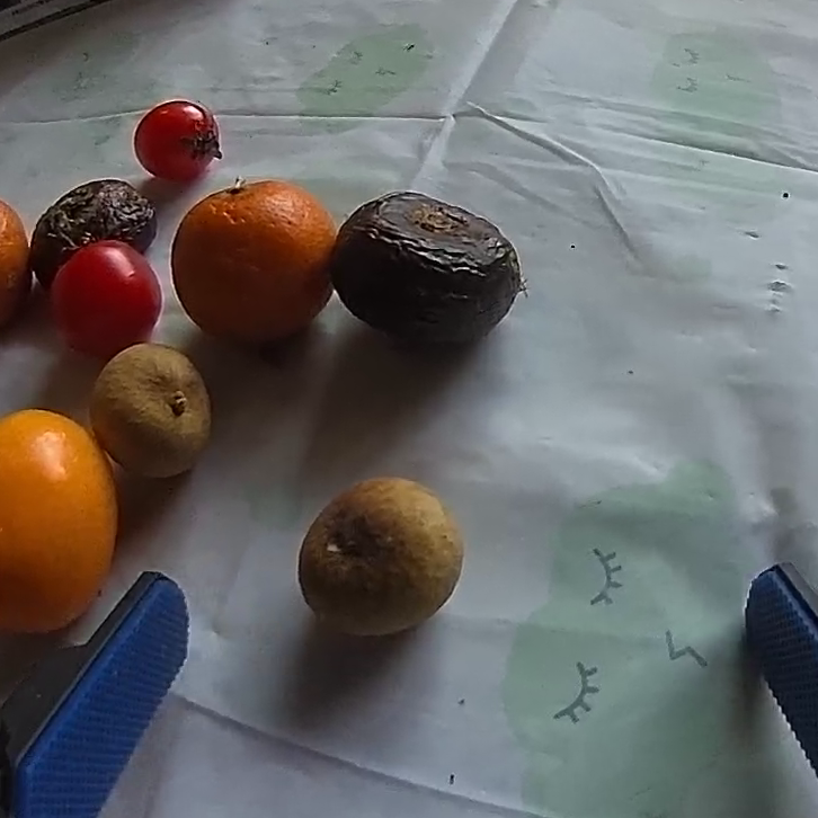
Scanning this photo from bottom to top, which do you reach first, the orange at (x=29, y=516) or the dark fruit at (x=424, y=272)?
the orange
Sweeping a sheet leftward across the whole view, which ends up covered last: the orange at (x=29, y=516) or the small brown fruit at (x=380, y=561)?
the orange
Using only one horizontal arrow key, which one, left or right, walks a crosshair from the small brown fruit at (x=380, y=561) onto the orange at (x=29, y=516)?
left
